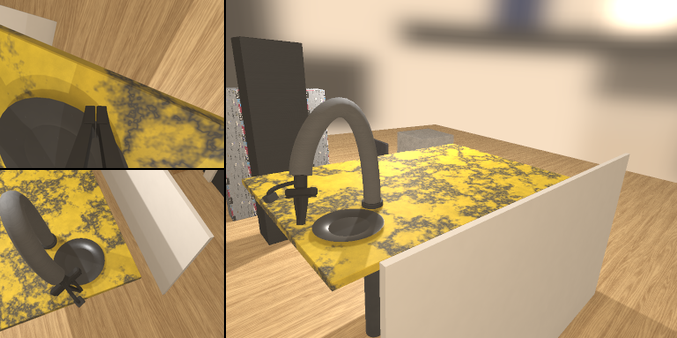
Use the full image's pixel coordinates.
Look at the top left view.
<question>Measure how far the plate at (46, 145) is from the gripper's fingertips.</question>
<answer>15.5 cm</answer>
